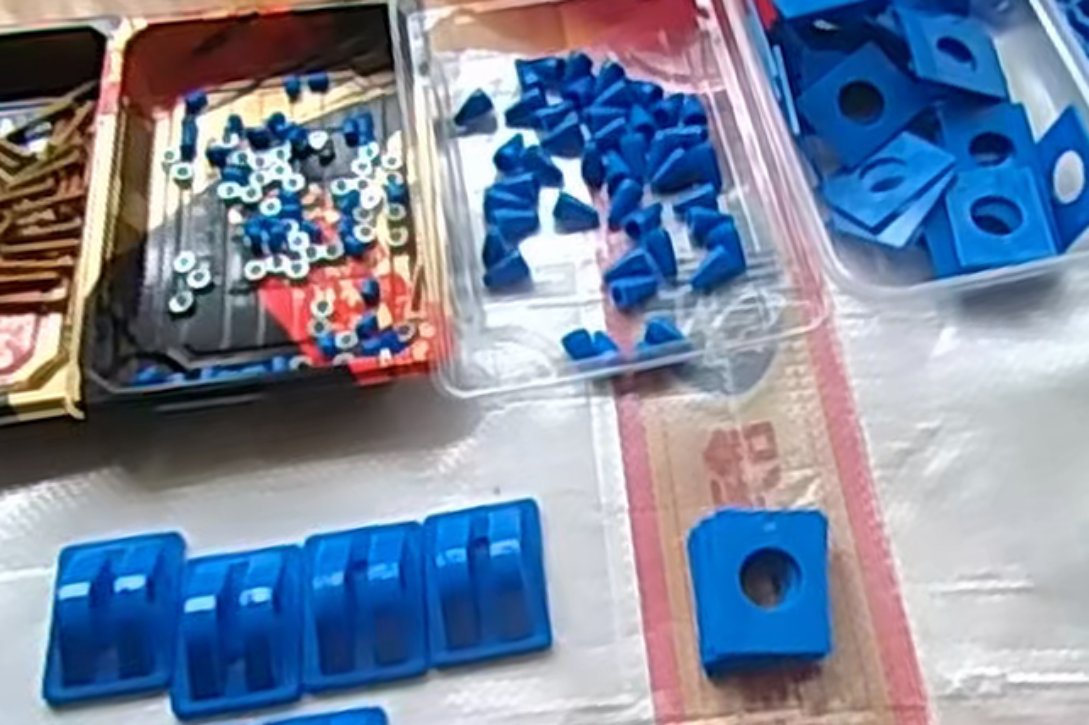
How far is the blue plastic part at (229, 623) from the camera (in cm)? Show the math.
Endpoints: (236, 553), (236, 715)
Physical size ≈ 4.5 cm
Apparent size = 715 - 553 = 162 px
Focal length ≈ 1300 px
Distance from the camera = focal length * physical size / apparent size = 1300 * 4.5 / 162 = 36.1 cm
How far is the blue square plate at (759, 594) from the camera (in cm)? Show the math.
Endpoints: (759, 509), (759, 673)
Physical size ≈ 4.7 cm
Apparent size = 673 - 509 = 164 px
Distance from the camera = focal length * physical size / apparent size = 1300 * 4.7 / 164 = 37.3 cm
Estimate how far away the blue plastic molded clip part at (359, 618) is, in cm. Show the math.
Endpoints: (366, 527), (366, 688)
Physical size ≈ 4.6 cm
Apparent size = 688 - 527 = 161 px
Distance from the camera = focal length * physical size / apparent size = 1300 * 4.6 / 161 = 37.1 cm
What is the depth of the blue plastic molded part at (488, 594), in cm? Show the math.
Endpoints: (488, 504), (488, 663)
Physical size ≈ 4.5 cm
Apparent size = 663 - 504 = 159 px
Distance from the camera = focal length * physical size / apparent size = 1300 * 4.5 / 159 = 36.8 cm
